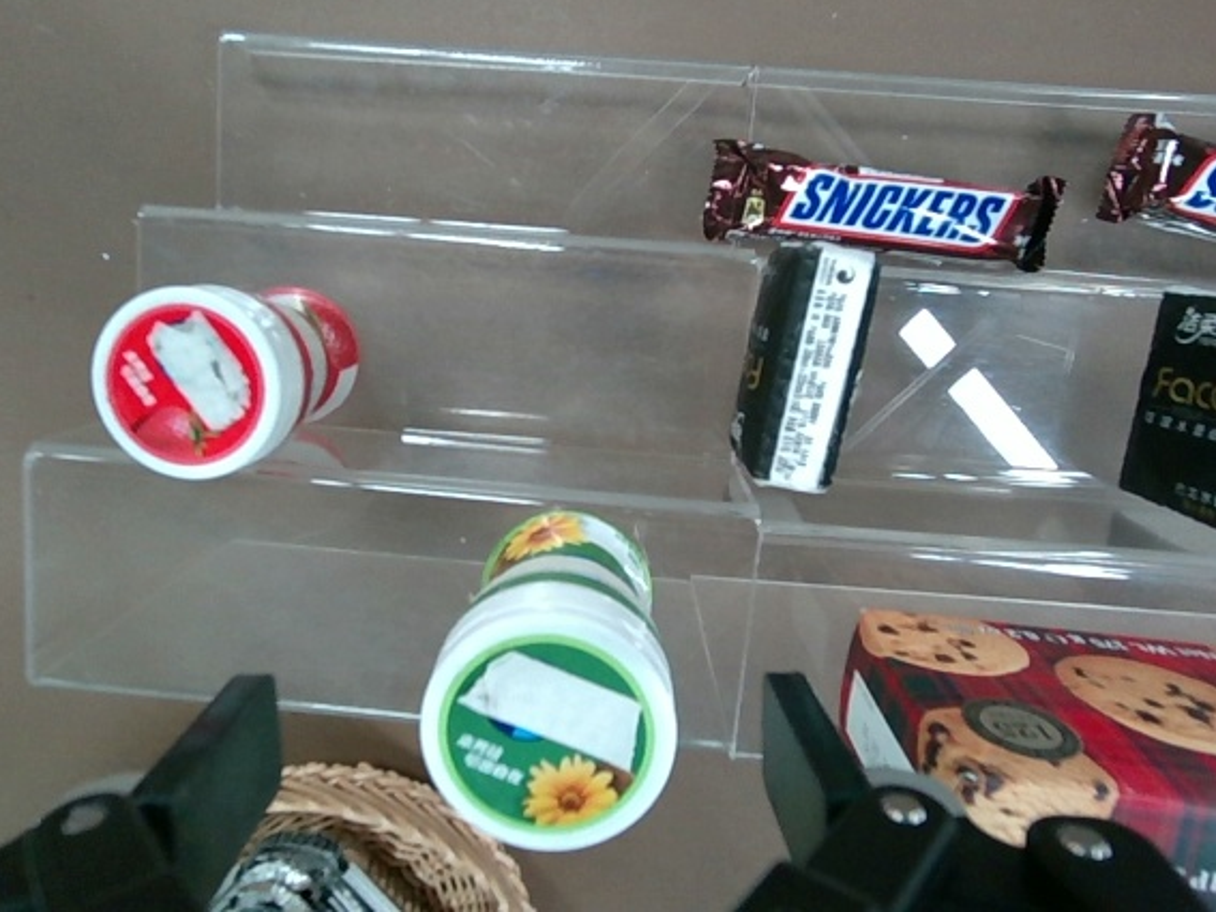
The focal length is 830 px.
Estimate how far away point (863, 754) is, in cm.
22.9
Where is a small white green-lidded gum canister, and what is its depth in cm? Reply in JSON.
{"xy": [550, 698], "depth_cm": 17.3}
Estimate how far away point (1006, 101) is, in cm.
37.2
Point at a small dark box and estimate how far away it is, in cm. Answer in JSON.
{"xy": [1189, 460], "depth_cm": 27.0}
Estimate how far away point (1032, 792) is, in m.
0.17
